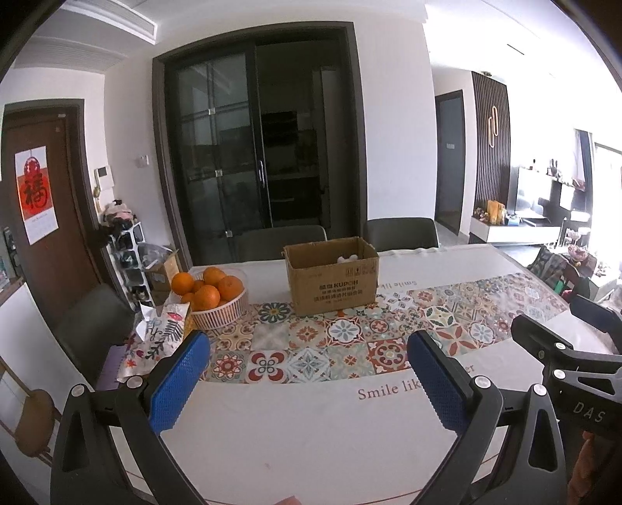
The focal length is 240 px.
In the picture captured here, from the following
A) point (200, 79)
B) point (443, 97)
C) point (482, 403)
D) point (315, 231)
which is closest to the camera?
point (482, 403)

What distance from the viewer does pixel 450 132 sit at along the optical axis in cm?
276.6

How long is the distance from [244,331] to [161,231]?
1.611 metres

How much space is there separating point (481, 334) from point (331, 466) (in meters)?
0.486

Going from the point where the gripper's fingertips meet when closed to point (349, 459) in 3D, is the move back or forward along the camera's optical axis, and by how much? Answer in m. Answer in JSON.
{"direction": "forward", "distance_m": 0.159}

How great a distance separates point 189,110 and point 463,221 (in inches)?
134.00

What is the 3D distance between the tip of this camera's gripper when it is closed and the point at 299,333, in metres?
0.477

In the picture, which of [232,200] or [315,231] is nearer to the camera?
[315,231]

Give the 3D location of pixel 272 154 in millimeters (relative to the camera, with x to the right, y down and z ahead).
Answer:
(-286, -870, 1747)

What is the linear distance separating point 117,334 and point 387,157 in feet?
6.162

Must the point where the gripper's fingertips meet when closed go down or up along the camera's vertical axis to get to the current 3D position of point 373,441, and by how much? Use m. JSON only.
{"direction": "down", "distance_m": 0.268}

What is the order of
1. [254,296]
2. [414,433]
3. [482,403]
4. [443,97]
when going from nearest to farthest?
[482,403]
[414,433]
[254,296]
[443,97]

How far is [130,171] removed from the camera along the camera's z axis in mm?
1475

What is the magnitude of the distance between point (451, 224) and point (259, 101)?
3.196 m

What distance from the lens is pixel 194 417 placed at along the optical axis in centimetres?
36.6

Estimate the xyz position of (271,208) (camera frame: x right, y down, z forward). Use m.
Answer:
(-0.308, -0.469, 1.972)

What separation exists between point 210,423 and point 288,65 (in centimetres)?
213.7

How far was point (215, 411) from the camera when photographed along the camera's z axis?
0.381 m

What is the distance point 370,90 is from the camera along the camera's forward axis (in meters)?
1.309

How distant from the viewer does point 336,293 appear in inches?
24.47

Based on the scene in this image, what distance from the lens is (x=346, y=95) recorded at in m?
1.510

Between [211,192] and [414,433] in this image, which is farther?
[211,192]

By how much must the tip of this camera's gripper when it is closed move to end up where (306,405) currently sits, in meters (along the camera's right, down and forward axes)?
(-0.003, 0.235, 0.268)

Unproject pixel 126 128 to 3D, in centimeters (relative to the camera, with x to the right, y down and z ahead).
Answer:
(-150.6, -112.4, 129.8)

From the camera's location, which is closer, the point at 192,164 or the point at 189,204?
the point at 192,164

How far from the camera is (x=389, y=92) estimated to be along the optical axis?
51.60 inches

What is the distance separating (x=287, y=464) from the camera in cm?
29.0
